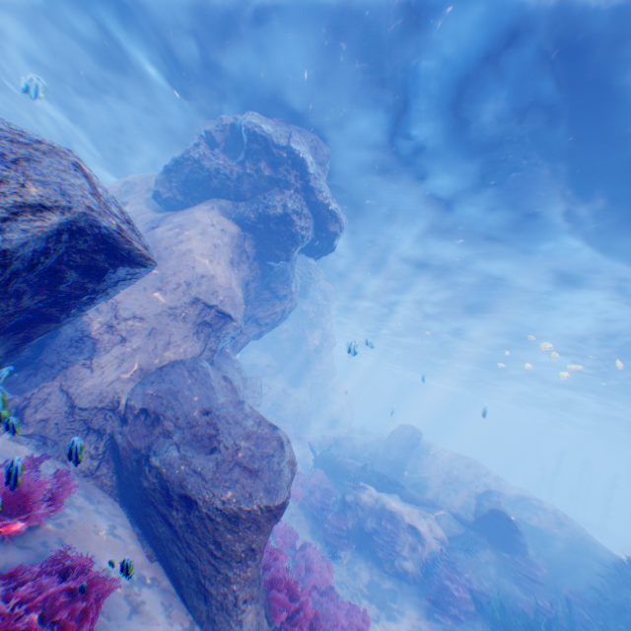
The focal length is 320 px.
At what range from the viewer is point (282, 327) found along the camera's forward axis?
26.4m

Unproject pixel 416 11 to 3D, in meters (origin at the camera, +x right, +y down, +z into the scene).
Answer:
(2.37, -7.15, 7.41)

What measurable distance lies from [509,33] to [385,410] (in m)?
60.7

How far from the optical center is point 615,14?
249 inches

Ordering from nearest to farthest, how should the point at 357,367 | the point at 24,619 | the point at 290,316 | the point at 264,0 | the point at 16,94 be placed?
1. the point at 24,619
2. the point at 264,0
3. the point at 16,94
4. the point at 290,316
5. the point at 357,367

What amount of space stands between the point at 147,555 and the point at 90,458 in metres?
2.06

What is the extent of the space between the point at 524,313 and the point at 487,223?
945cm

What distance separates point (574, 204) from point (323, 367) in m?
22.0

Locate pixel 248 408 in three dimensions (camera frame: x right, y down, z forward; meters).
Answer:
(-1.42, 1.99, 6.75)

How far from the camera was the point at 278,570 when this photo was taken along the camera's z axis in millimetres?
5965

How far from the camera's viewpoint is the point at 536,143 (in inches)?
369

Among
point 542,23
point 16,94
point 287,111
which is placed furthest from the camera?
point 16,94

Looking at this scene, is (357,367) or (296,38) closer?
(296,38)

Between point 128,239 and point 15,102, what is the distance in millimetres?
22130

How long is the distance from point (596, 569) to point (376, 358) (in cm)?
4334

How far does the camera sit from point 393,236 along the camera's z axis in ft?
54.9

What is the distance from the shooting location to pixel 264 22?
8.84 m

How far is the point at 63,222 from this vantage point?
3291 millimetres

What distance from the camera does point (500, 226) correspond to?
43.3 ft

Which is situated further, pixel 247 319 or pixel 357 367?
pixel 357 367

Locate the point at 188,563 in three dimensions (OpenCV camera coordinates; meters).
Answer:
(-1.99, 3.89, 4.95)

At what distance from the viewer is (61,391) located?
6301 mm

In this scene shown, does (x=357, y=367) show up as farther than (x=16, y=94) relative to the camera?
Yes
